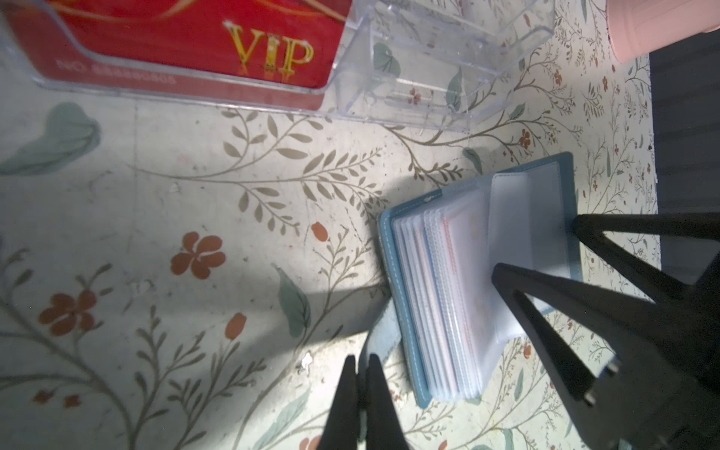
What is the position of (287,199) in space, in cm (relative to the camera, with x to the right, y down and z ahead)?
(-3.2, -1.0, 11.0)

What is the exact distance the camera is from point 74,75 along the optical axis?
74mm

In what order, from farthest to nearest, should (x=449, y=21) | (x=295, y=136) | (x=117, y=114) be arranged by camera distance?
(x=449, y=21) → (x=295, y=136) → (x=117, y=114)

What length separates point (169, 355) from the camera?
3.50 inches

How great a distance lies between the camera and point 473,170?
17.7 centimetres

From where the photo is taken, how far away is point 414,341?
0.430ft

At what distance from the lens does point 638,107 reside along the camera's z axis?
37.8 cm

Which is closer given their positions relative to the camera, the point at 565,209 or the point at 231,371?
the point at 231,371

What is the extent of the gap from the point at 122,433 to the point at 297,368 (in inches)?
2.28

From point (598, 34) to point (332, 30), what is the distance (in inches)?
15.29

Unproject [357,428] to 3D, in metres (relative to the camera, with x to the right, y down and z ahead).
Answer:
(-0.001, 0.053, 0.070)

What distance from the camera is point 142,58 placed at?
0.249 ft

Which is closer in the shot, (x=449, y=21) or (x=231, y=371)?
(x=231, y=371)

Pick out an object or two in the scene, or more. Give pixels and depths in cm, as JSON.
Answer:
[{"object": "open card holder", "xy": [459, 280], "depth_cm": 12.4}]

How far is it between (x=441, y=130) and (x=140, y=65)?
0.479 ft

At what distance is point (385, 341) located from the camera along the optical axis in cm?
12.6

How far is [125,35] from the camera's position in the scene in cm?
7.0
